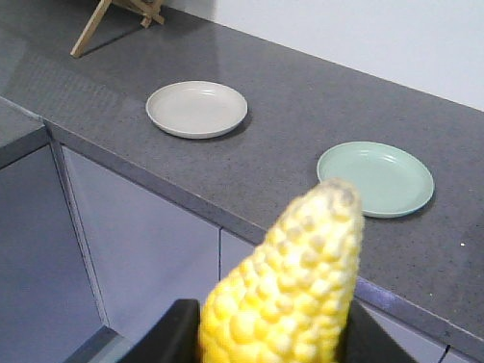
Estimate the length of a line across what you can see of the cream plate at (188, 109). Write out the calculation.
Physical size ≈ 19.6 cm
Endpoints: (146, 109), (246, 109)
Apparent size = 246 − 146 = 100 px
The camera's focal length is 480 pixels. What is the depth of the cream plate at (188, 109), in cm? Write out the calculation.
Depth = focal length × physical size ÷ apparent size = 480 × 19.6 ÷ 100 = 94.1 cm
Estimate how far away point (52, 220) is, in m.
1.077
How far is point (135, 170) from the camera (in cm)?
85.9
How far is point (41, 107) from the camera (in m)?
0.958
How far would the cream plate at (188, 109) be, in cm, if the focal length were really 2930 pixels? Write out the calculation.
Depth = focal length × physical size ÷ apparent size = 2930 × 19.6 ÷ 100 = 574.3 cm
